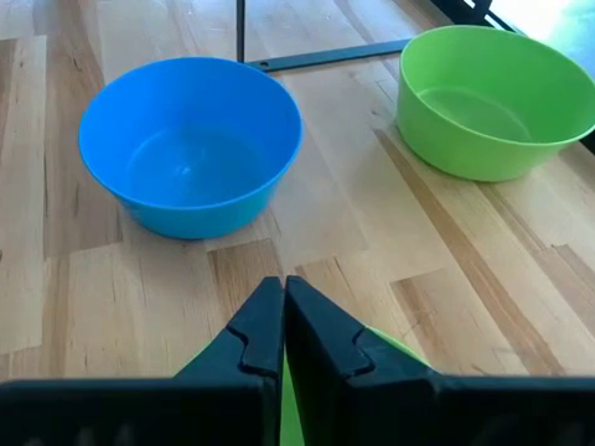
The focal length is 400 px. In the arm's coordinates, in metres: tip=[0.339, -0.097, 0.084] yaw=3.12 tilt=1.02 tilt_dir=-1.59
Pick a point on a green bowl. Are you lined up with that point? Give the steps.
Green bowl: at (501, 100)
Spot straight below the gripper: (270, 393)
Error right in the picture ≈ 0.177 m
Error up in the picture ≈ 0.204 m
Picture right, in the arm's axes = (cos(yaw), sin(yaw)) = (cos(3.12), sin(3.12)) = (-1.000, 0.022)
Picture up, in the arm's axes = (-sin(yaw), cos(yaw)) = (-0.022, -1.000)
Move = error right × picture right + error up × picture up = 0.177 × (-1.000, 0.022) + 0.204 × (-0.022, -1.000) = (-0.181, -0.200) m
New position = tip + move = (0.339, -0.097) + (-0.181, -0.200) = (0.158, -0.297) m
Length of the move = √((-0.181)² + (-0.200)²) = 0.270 m
Lined up (within 0.02 m)? 0.270 ≥ 0.02, so no
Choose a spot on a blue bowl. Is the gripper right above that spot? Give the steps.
Blue bowl: at (189, 138)
Spot straight below the gripper: (270, 393)
Error right in the picture ≈ -0.051 m
Error up in the picture ≈ 0.161 m
Picture right, in the arm's axes = (cos(yaw), sin(yaw)) = (cos(3.12), sin(3.12)) = (-1.000, 0.022)
Picture up, in the arm's axes = (-sin(yaw), cos(yaw)) = (-0.022, -1.000)
Move = error right × picture right + error up × picture up = -0.051 × (-1.000, 0.022) + 0.161 × (-0.022, -1.000) = (0.047, -0.162) m
New position = tip + move = (0.339, -0.097) + (0.047, -0.162) = (0.386, -0.259) m
Length of the move = √(0.047² + (-0.162)²) = 0.169 m
Lined up (within 0.02 m)? 0.169 ≥ 0.02, so no
